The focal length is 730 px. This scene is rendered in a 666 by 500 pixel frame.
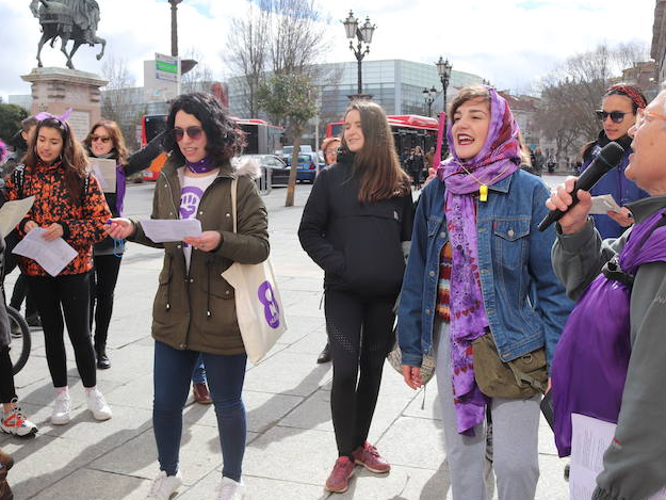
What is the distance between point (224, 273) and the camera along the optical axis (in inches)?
133

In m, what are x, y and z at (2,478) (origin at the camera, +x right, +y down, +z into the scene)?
(-1.56, 1.08, 3.48)

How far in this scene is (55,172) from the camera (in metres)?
4.60

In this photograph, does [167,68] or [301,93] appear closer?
[167,68]

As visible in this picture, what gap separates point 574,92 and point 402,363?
189ft

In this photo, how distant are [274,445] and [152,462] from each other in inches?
26.8

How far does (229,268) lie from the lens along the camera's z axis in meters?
3.41

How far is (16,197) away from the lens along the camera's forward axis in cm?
464

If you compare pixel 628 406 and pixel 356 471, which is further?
pixel 356 471

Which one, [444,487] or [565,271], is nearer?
[565,271]

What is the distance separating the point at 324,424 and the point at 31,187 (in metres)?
2.37

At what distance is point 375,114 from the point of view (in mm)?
3819

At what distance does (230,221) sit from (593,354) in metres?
2.08

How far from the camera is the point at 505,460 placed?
261 centimetres

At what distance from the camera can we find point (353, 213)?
378cm

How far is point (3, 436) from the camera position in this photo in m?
4.33

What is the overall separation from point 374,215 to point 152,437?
1902 millimetres

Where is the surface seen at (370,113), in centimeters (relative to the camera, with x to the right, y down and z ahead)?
(19, -71, 380)

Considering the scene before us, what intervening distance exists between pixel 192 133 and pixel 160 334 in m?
0.95

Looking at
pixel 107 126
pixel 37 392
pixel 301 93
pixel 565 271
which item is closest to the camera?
pixel 565 271

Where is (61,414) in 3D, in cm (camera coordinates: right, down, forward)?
(-169, 102, 456)

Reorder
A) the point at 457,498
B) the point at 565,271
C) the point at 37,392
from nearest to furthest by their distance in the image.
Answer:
1. the point at 565,271
2. the point at 457,498
3. the point at 37,392

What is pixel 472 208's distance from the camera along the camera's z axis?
2.82 m
